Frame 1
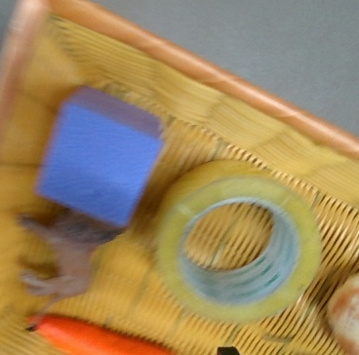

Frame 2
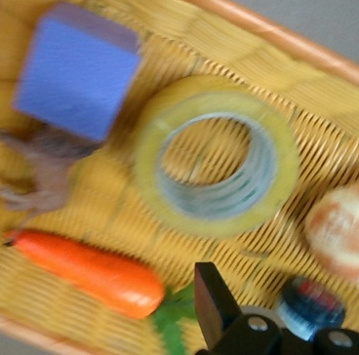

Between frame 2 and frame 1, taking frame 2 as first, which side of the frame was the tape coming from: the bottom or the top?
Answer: The top.
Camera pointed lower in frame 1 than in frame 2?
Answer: No.
